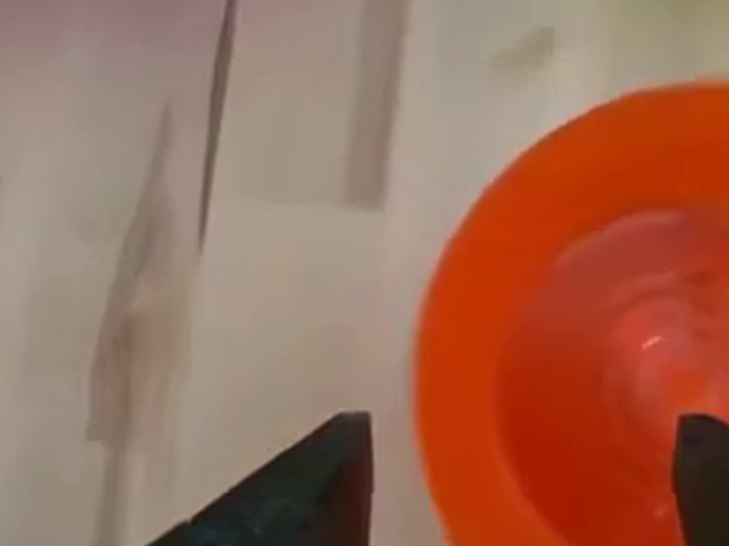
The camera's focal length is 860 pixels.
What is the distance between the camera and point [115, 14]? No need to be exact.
~23 centimeters
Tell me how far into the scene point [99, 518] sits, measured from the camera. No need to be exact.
~21 centimeters
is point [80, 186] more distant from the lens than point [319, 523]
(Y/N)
Y
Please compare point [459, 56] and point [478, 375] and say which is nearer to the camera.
point [478, 375]
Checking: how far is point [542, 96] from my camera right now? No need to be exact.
~21 centimeters
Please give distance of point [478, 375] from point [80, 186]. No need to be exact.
~11 centimeters
